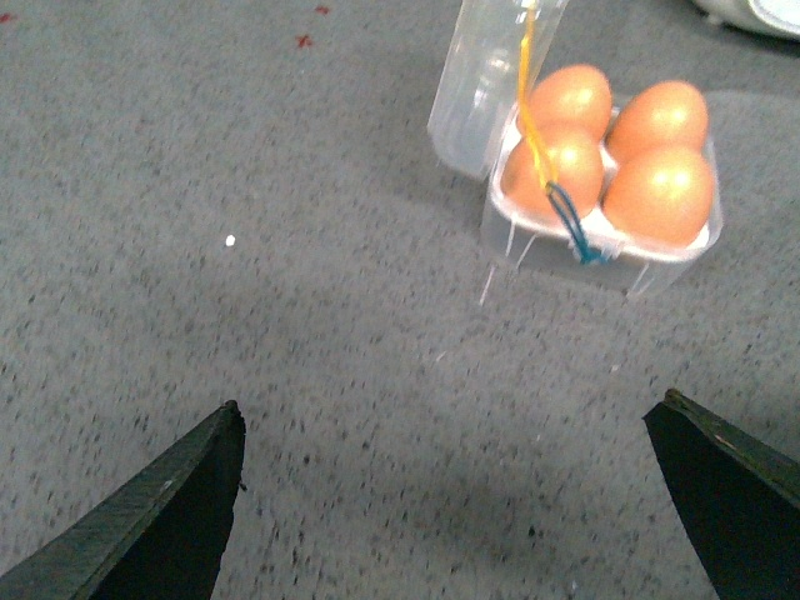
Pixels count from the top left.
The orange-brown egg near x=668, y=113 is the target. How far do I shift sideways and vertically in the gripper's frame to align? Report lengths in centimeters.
Move 11.0 centimeters right and 3.4 centimeters up.
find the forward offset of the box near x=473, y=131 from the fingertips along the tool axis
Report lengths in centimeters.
Around 12.9 centimeters to go.
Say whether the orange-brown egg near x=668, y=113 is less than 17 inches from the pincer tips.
Yep
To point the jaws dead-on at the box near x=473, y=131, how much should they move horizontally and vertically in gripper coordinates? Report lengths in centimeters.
It's 2.1 centimeters right and 3.1 centimeters up in the gripper's frame.
